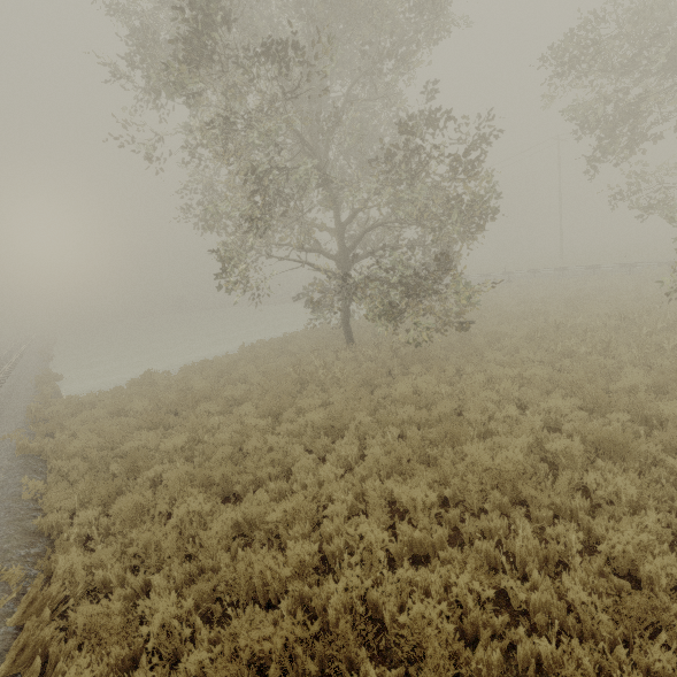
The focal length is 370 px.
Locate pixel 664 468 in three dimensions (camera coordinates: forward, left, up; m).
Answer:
(5.64, -5.14, -2.05)

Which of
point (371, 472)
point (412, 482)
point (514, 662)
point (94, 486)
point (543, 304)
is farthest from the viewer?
point (543, 304)

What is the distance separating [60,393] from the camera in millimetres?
18866

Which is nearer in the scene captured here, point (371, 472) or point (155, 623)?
point (155, 623)

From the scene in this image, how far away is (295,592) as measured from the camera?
4.45 m

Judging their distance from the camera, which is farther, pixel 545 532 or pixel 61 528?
pixel 61 528

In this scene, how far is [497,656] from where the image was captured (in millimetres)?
3296

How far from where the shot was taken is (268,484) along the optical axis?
6916mm

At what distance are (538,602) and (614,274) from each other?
2751cm

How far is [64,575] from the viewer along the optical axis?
5.32 metres

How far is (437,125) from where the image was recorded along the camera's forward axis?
11199 millimetres

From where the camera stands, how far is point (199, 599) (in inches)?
182

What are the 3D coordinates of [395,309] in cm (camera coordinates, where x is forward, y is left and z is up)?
(1255, -197, 96)

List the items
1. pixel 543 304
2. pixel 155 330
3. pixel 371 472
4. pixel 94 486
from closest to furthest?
pixel 371 472
pixel 94 486
pixel 543 304
pixel 155 330

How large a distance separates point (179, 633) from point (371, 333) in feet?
50.3

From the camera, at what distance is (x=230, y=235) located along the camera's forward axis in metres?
15.0

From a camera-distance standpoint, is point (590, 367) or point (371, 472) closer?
point (371, 472)

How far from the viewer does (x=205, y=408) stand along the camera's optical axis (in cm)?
1172

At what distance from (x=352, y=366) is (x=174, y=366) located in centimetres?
1319

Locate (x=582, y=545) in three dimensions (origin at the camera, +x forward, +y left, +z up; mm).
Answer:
(4229, -2876, -2446)

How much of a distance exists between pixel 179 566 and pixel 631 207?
1908 centimetres
